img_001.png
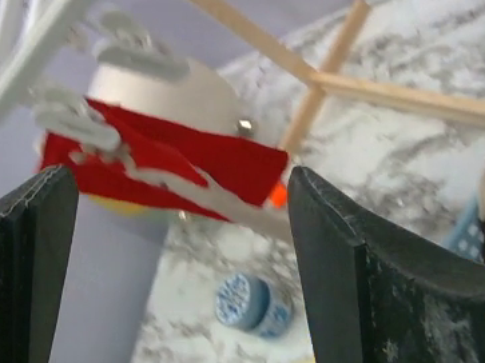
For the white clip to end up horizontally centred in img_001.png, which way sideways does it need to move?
right

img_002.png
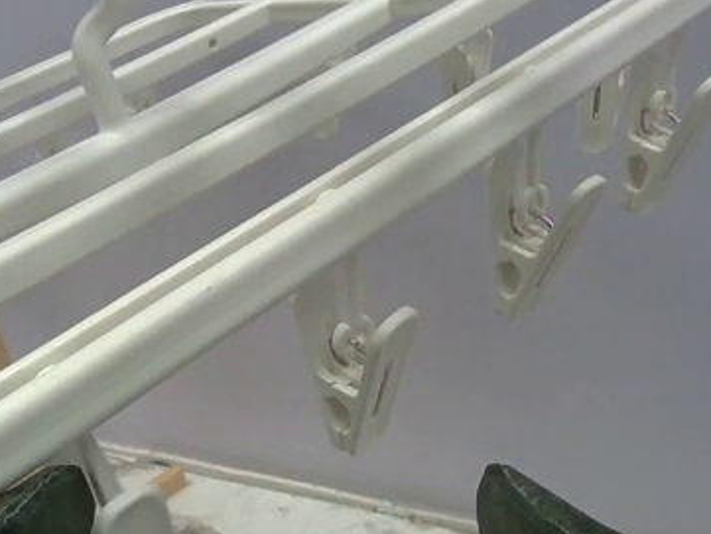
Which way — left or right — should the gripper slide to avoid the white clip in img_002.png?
left

